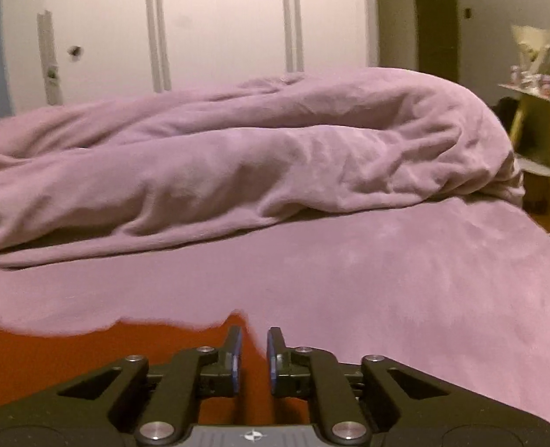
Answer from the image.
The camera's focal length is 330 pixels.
How far is the spot at pixel (x=237, y=59) from where the picture was taken in cm? Number only. -> 177.4
How far is the spot at pixel (x=269, y=191) from where the picture was taken in cm? Number only. -> 40.5
From where this photo was taken, how far away is the spot at pixel (x=310, y=253) in cm? Number only. -> 33.6
